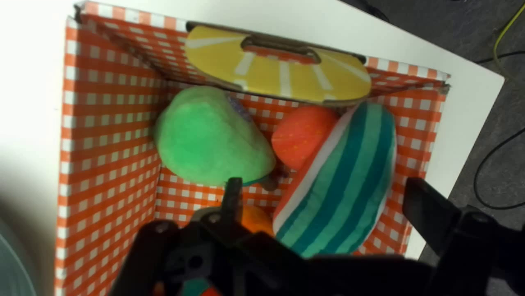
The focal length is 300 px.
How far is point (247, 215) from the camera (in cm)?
22.3
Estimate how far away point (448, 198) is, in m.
1.133
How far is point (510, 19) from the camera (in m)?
1.012
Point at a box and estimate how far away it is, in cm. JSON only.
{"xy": [98, 135], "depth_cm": 15.4}
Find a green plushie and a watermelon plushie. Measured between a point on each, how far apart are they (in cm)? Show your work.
Green plushie: pixel (209, 135), depth: about 17.5 cm
Watermelon plushie: pixel (340, 185), depth: about 15.8 cm
Offset in the image plane: about 7.7 cm
Depth offset = 17.5 - 15.8 = 1.7 cm
Straight-line distance = sqrt(offset in the image plane^2 + depth offset^2) = sqrt(7.7^2 + 1.7^2) = 7.9 cm
